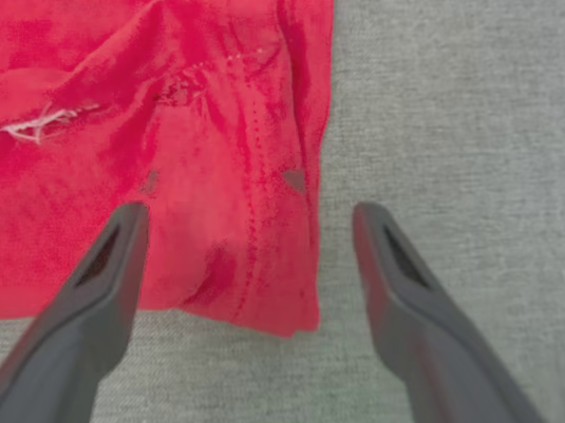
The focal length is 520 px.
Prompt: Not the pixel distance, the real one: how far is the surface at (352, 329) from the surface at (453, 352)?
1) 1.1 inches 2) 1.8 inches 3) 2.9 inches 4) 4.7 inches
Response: 3) 2.9 inches

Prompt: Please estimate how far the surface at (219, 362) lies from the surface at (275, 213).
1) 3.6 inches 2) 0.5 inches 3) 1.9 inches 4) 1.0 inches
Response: 3) 1.9 inches

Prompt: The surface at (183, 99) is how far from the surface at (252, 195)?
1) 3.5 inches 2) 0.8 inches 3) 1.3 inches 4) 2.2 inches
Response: 3) 1.3 inches

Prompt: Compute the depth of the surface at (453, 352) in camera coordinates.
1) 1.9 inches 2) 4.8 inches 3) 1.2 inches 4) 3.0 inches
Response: 4) 3.0 inches

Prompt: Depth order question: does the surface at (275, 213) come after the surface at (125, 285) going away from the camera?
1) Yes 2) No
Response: 1) Yes

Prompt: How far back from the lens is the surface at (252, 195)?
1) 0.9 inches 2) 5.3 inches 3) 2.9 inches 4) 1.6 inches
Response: 2) 5.3 inches

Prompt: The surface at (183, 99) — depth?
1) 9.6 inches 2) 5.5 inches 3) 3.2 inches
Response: 2) 5.5 inches

